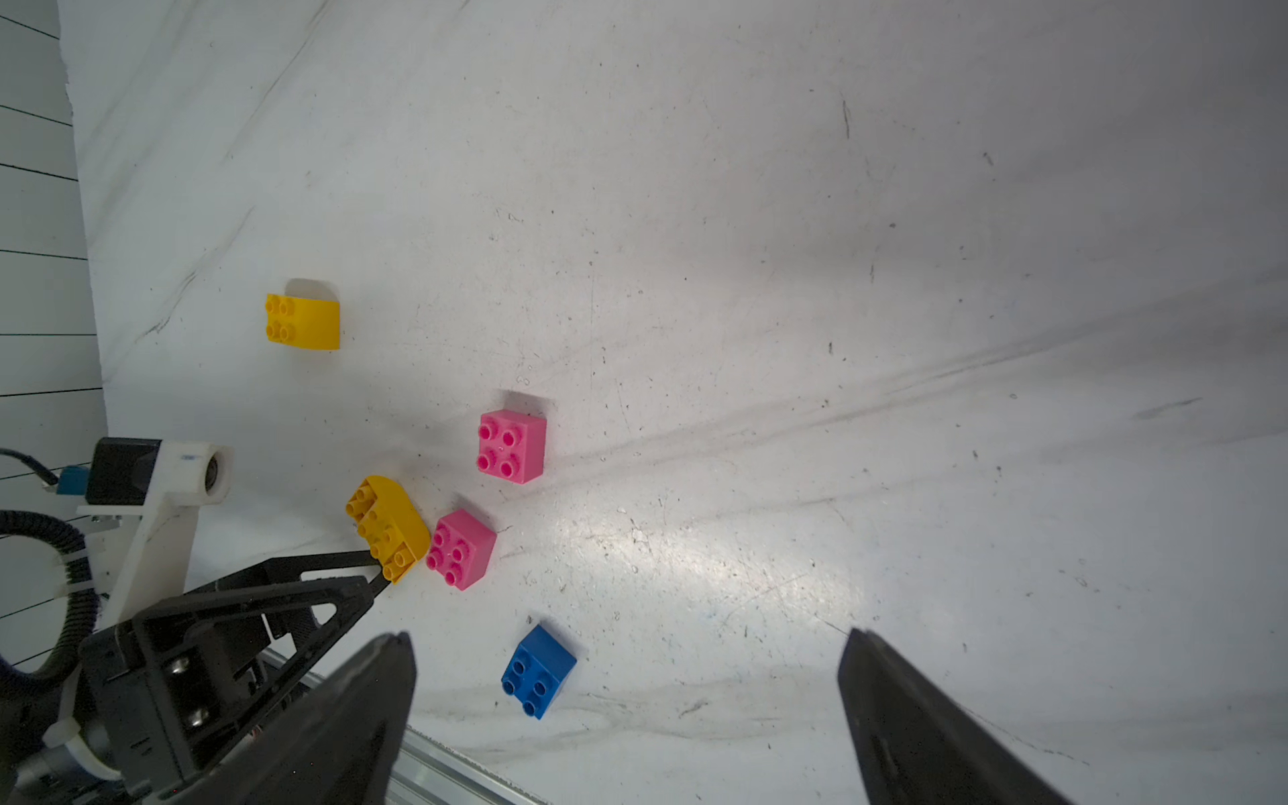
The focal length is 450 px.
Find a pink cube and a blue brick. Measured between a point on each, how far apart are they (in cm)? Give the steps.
Pink cube: at (512, 434), depth: about 24.0 cm
Blue brick: at (539, 666), depth: about 25.6 cm
Offset in the image plane: about 12.4 cm
Depth offset = 25.6 - 24.0 = 1.6 cm
Total distance = sqrt(offset in the image plane^2 + depth offset^2) = sqrt(12.4^2 + 1.6^2) = 12.5 cm
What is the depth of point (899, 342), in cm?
18.2
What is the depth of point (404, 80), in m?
0.272
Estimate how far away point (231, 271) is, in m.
0.370
